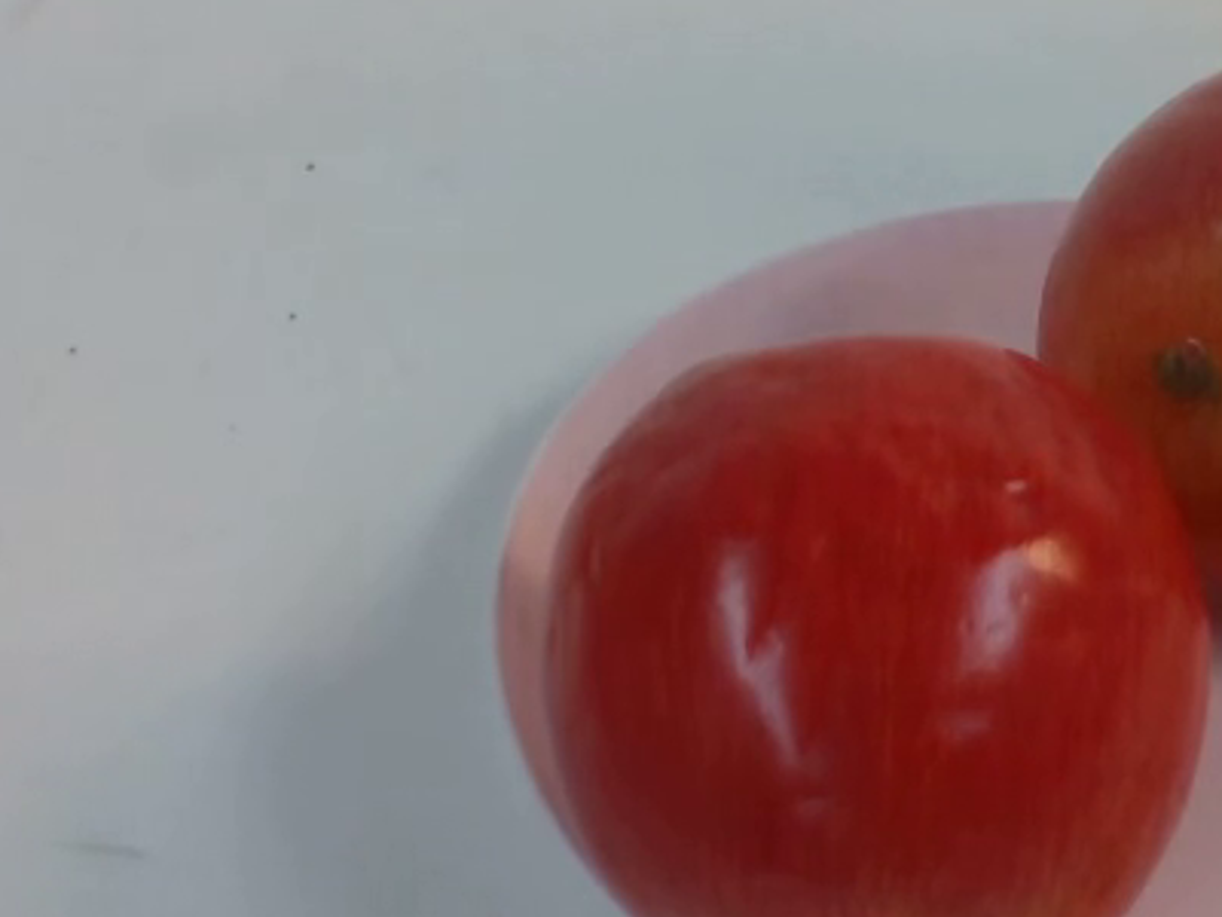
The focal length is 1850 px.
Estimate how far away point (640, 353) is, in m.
0.315
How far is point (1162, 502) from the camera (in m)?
0.215
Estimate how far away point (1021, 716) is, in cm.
19.2
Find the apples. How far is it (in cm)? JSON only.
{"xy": [878, 646], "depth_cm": 19.1}
